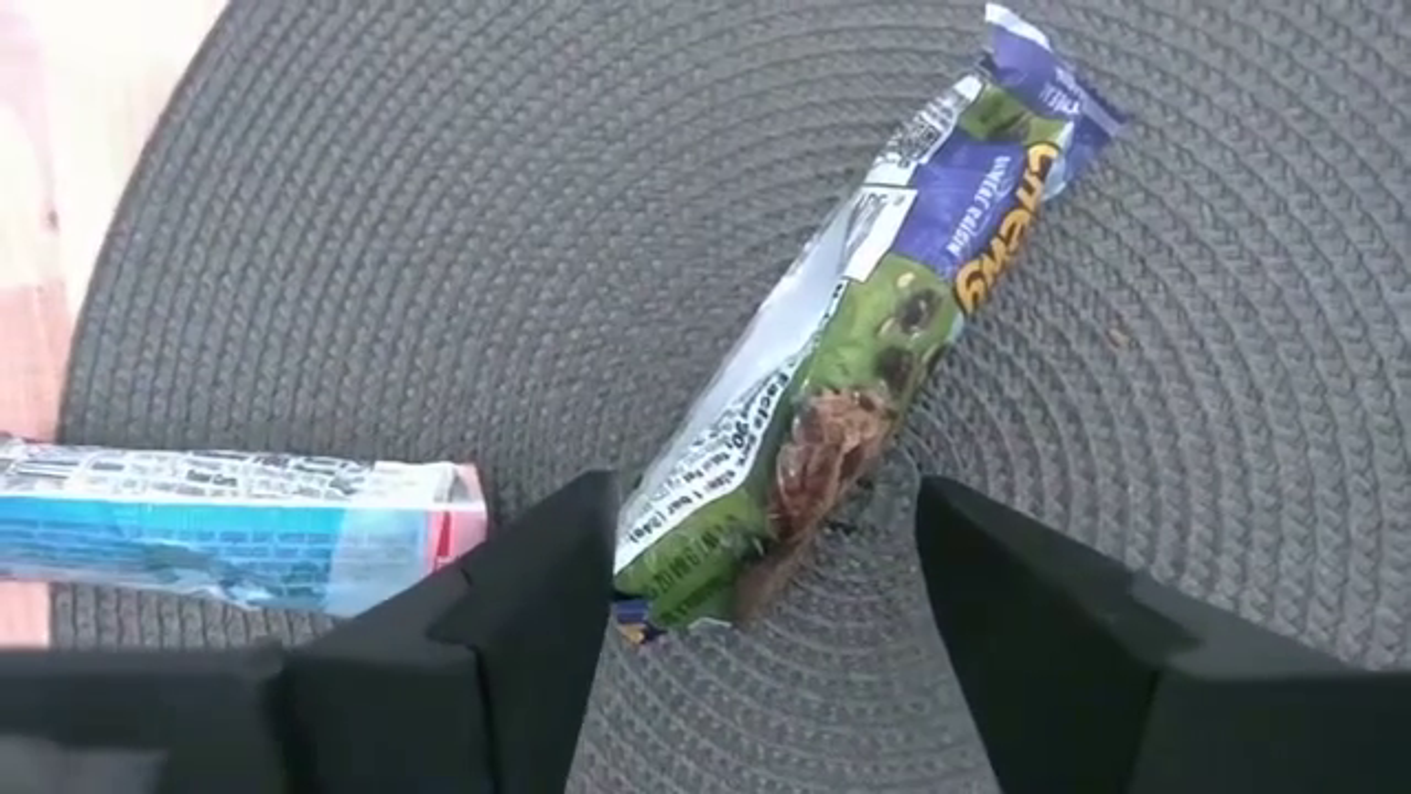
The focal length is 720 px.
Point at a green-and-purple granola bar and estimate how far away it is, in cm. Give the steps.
Location: (869, 331)
Endpoints: (633, 642), (1055, 55)
Apparent size = √((1055 − 633)² + (642 − 55)²) = 723 px
Physical size ≈ 12.8 cm
Depth = focal length × physical size ÷ apparent size = 720 × 12.8 ÷ 723 = 12.7 cm
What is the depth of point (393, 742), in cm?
4.5
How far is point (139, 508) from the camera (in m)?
0.140
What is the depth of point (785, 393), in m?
0.120
